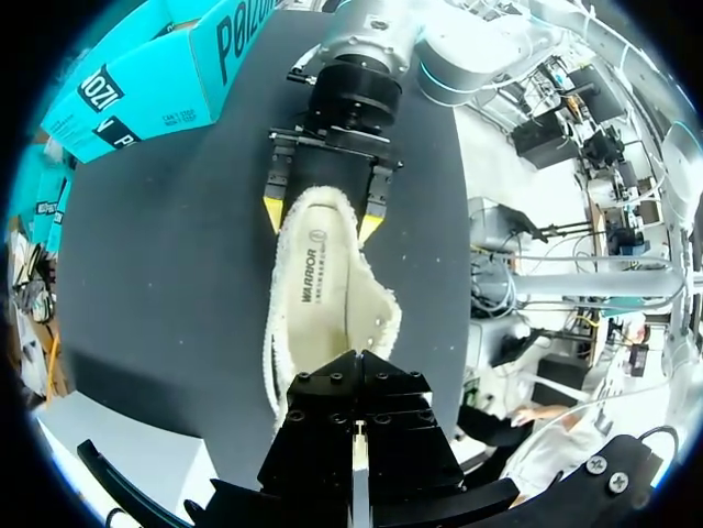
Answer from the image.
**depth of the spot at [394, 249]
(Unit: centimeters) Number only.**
27.8

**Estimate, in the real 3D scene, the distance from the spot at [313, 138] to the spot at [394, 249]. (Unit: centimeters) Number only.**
15.8

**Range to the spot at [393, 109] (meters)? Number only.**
0.141

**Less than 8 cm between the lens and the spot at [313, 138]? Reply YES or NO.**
NO.

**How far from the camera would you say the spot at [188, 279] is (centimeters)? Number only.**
20.1

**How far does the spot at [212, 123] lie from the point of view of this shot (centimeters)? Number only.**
20.8

